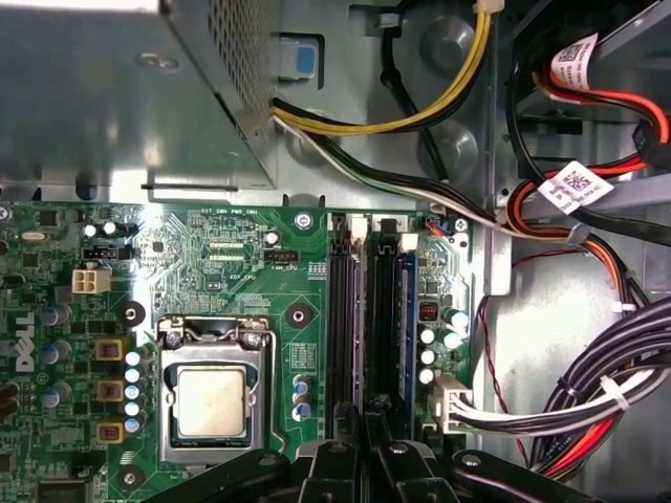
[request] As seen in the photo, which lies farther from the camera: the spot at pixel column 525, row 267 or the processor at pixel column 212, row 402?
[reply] The spot at pixel column 525, row 267.
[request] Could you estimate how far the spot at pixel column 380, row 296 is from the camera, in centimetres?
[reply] 18.1 centimetres.
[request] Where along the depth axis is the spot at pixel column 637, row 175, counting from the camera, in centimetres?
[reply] 13.6 centimetres.
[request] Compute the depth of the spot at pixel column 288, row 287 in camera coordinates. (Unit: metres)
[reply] 0.190 metres.
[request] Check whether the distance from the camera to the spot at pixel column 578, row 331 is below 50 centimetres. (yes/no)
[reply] Yes.
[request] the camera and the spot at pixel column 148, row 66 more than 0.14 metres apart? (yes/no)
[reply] No.
